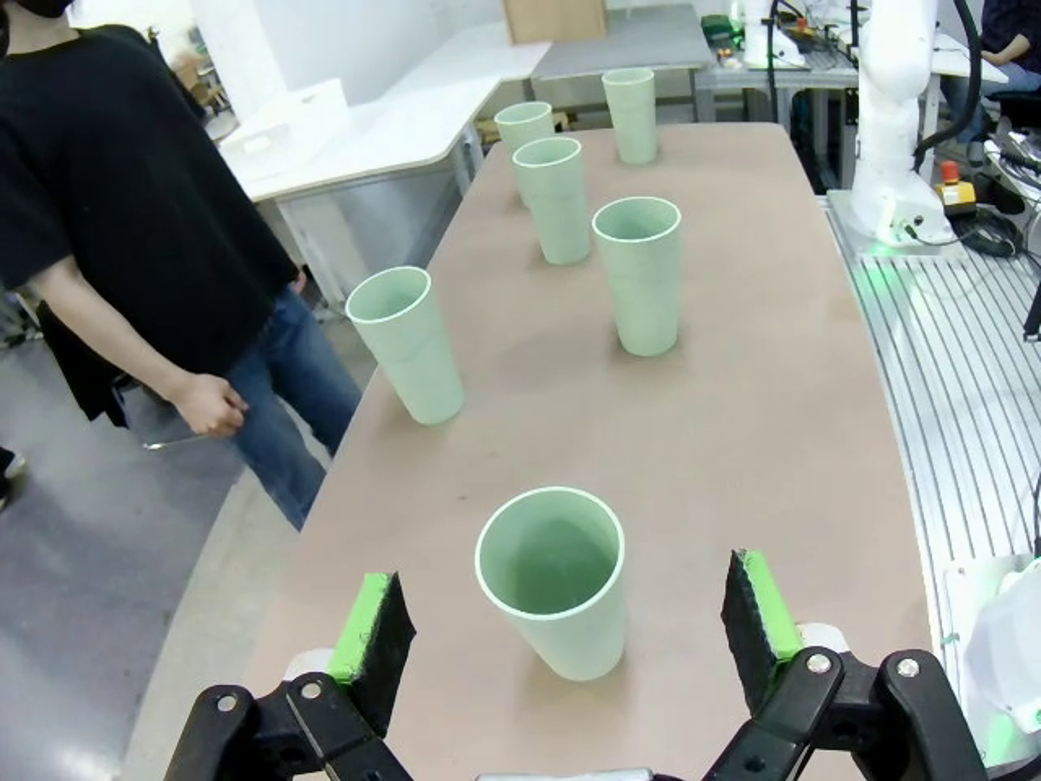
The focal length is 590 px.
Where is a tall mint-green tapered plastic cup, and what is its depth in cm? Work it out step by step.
Pixel: (396, 292)
Opposite edges: (381, 271), (427, 424)
Apparent size = √((427 - 381)² + (424 - 271)²) = 160 px
True size ≈ 17.6 cm
Distance = focal length × true size / apparent size = 590 × 17.6 / 160 = 64.9 cm
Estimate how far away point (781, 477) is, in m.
0.516
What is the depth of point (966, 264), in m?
0.848
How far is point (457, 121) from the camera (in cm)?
137.0
